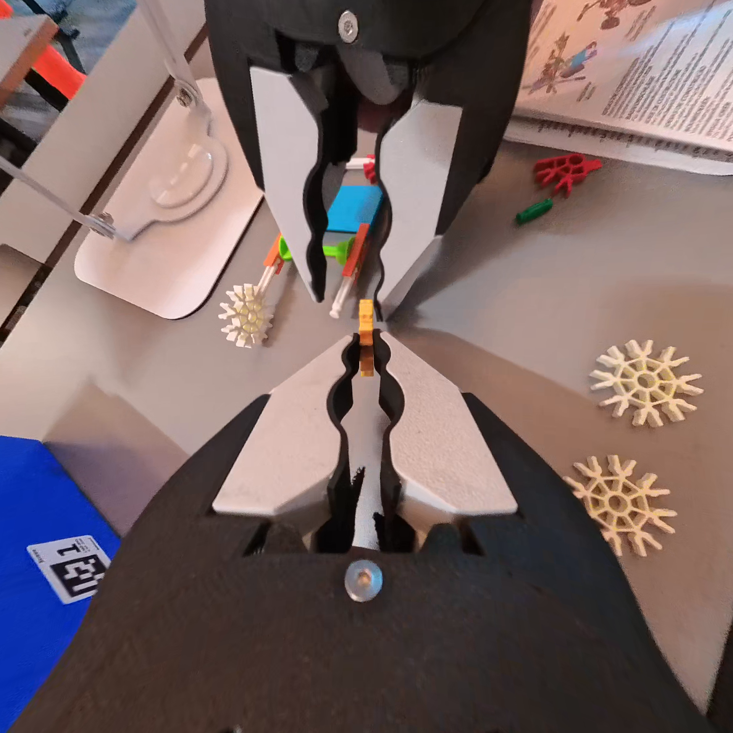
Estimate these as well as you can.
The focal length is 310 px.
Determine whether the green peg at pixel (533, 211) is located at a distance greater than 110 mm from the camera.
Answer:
Yep
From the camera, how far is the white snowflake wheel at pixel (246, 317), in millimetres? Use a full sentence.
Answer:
In camera coordinates, the white snowflake wheel at pixel (246, 317) has a depth of 181 mm.
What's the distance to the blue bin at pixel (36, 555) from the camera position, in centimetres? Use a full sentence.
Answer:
From the lens, the blue bin at pixel (36, 555) is about 14.8 cm away.
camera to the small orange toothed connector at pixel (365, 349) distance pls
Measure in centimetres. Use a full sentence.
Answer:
In this image, the depth of the small orange toothed connector at pixel (365, 349) is roughly 13.8 cm.
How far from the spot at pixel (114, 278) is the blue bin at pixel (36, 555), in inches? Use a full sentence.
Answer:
The blue bin at pixel (36, 555) and the spot at pixel (114, 278) sit about 8.0 in from each other.
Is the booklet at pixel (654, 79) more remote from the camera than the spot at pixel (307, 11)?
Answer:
Yep
